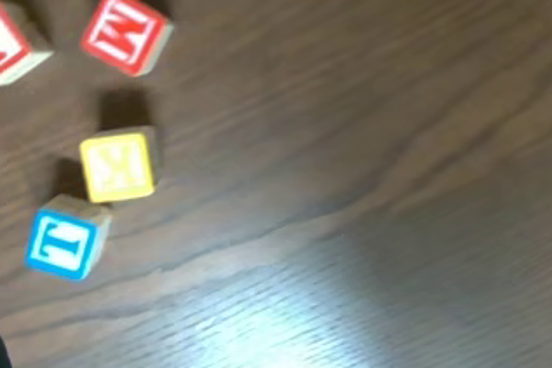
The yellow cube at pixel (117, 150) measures 3.4 cm across.
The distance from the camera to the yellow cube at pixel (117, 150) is 26.9 cm.
